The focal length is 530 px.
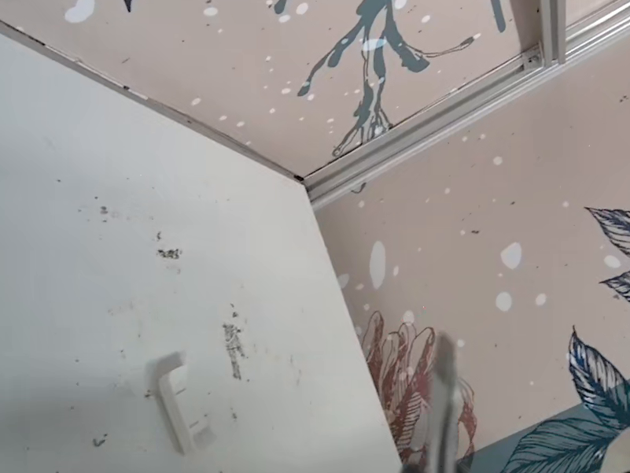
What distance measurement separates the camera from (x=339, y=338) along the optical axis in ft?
2.254

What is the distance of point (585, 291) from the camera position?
669 millimetres

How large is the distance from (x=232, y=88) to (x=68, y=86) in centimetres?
19.9

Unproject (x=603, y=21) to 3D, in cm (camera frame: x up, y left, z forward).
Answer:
(29.3, -41.9, 68.5)

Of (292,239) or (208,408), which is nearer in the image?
(208,408)

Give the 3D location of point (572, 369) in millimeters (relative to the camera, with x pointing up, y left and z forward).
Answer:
(-166, -342, 669)

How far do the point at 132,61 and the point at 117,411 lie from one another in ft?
0.996

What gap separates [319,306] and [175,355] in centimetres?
27.4

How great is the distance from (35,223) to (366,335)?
0.531 meters

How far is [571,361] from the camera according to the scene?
670 mm

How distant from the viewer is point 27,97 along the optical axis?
0.400 m

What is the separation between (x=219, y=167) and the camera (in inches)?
23.65

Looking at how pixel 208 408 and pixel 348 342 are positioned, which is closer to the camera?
pixel 208 408

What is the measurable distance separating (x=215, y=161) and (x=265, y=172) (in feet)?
0.363

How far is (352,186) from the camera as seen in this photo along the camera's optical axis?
853mm

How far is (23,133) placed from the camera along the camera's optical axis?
15.17 inches

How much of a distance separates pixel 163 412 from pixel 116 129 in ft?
0.707

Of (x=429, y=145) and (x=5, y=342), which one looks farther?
(x=429, y=145)

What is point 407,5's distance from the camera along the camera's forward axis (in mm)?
575

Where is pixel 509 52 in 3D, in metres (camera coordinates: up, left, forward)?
(0.252, -0.283, 0.718)

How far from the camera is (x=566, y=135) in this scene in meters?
0.706

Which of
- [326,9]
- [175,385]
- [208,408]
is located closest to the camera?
[175,385]

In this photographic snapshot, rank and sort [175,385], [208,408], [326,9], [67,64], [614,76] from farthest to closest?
1. [614,76]
2. [326,9]
3. [67,64]
4. [208,408]
5. [175,385]
